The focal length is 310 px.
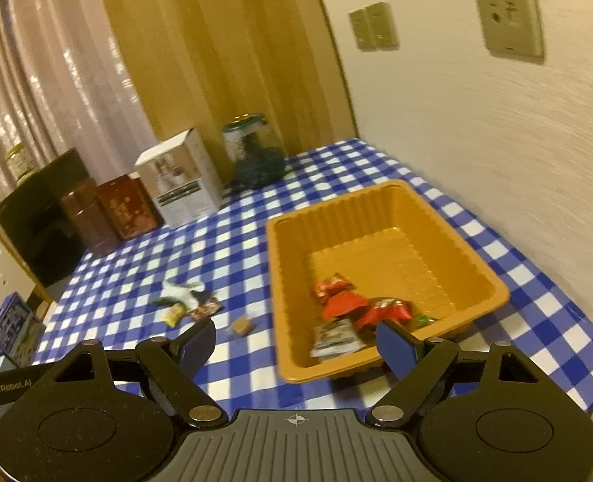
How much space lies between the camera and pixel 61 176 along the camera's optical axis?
2.680 feet

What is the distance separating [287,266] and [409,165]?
1.218 feet

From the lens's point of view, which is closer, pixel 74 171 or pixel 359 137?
pixel 359 137

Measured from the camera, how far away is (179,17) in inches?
22.18

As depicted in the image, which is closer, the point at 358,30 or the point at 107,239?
the point at 358,30

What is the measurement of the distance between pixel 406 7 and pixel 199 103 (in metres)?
0.530

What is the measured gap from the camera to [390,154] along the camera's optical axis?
0.671m

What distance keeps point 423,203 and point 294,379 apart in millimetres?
273

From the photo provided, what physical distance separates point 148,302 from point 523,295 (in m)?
0.568

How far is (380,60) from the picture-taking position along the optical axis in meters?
0.519

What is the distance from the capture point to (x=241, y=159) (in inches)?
27.28

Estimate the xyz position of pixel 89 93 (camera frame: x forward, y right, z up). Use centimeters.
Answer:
(124.1, -109.4, 79.0)

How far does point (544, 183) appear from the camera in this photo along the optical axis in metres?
0.258

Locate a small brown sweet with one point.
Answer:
[242,327]

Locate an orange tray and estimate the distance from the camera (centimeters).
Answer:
(284, 294), 32.9 centimeters

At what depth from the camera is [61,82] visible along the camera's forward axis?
45.36 inches

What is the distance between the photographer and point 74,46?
1.072 m

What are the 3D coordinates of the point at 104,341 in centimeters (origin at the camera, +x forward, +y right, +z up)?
(44.1, -33.0, -17.0)

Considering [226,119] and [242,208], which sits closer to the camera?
[242,208]
